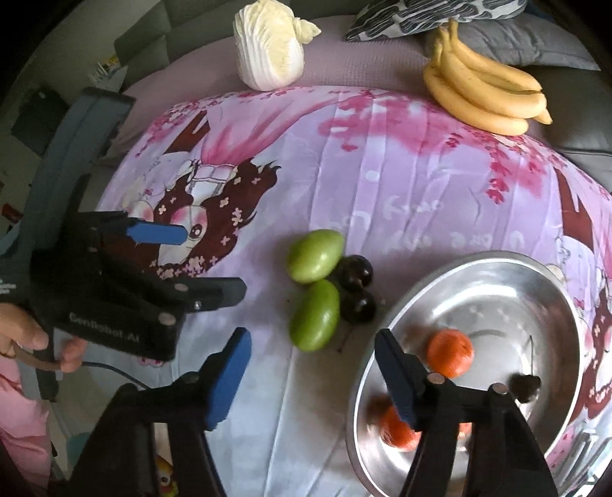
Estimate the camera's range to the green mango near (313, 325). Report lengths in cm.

Close to 16.7 cm.

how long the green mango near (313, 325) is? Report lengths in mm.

close to 55 mm

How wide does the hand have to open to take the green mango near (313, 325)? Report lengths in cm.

That'd be about 3.1 cm.

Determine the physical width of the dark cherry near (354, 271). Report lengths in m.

About 0.028 m.

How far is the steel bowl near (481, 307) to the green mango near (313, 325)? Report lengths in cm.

Approximately 14.4 cm.

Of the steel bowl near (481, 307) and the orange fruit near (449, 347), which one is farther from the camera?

The steel bowl is the farther one.

